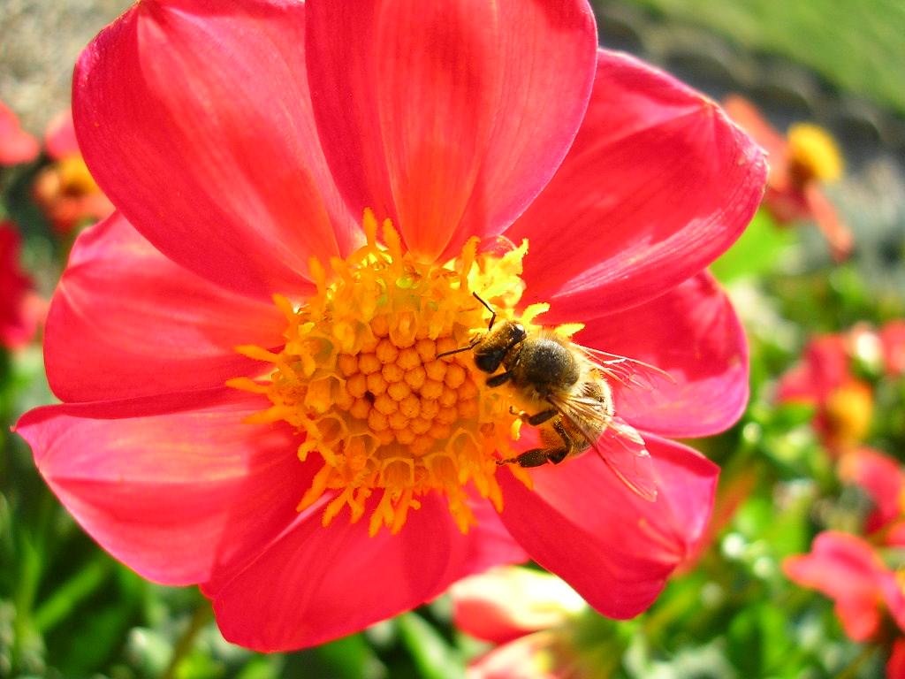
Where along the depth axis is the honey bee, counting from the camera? ~8.8 centimeters
